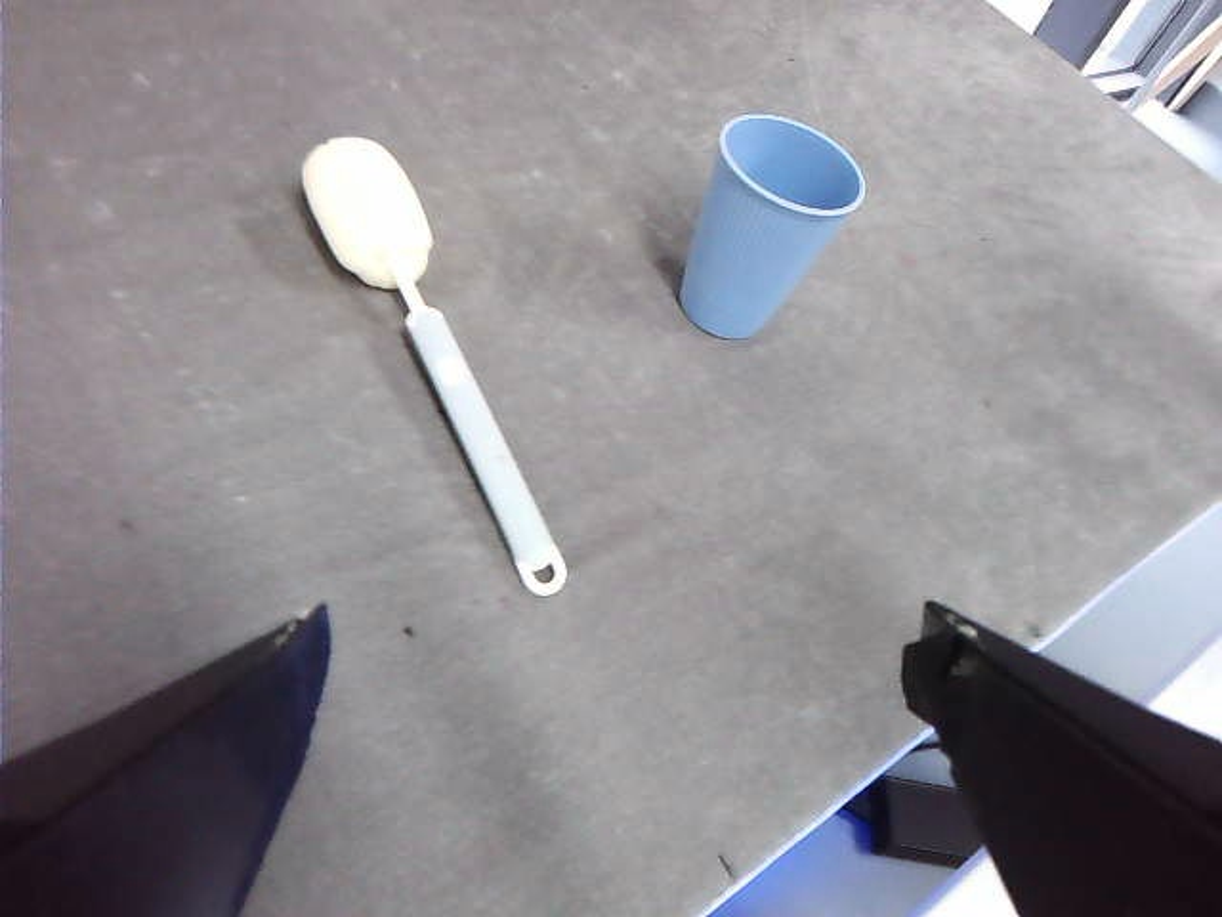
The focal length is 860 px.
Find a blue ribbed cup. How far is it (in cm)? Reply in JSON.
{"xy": [736, 258], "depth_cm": 47.2}
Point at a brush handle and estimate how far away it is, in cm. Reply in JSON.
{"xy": [485, 447], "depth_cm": 40.9}
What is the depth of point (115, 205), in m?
0.455
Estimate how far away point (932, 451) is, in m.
0.516
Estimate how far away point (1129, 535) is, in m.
0.522
